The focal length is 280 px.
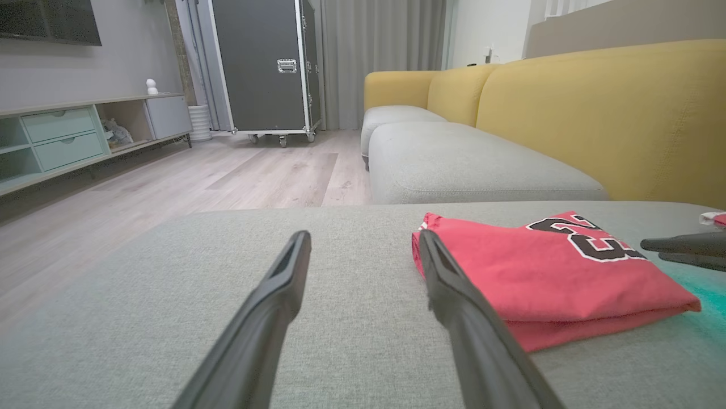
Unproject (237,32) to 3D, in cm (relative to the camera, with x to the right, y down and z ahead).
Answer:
(-100.7, -147.9, 217.9)

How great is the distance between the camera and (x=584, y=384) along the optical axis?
0.179 m

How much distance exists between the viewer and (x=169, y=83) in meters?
2.749

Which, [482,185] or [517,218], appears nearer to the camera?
[517,218]

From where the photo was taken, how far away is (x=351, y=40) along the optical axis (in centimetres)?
317.8

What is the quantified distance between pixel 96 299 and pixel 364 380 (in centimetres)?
28.5

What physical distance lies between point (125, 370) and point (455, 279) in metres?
0.252

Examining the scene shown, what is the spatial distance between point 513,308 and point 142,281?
14.00 inches

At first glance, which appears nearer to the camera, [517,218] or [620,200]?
[517,218]

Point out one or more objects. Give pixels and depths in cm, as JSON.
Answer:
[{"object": "yellow-backed sofa", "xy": [596, 113], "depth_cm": 75.4}, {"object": "black case", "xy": [265, 65], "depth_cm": 229.0}, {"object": "garment", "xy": [544, 272], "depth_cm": 23.1}]

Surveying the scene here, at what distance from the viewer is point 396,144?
3.398 ft

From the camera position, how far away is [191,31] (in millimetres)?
3078

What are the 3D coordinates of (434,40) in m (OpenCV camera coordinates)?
(0.832, -2.060, 3.199)

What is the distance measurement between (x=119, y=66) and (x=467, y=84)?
2.702 metres

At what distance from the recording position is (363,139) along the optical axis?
1.877 m

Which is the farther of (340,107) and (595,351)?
(340,107)

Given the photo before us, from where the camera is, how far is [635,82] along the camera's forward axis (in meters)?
0.645

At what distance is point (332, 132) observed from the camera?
10.990ft
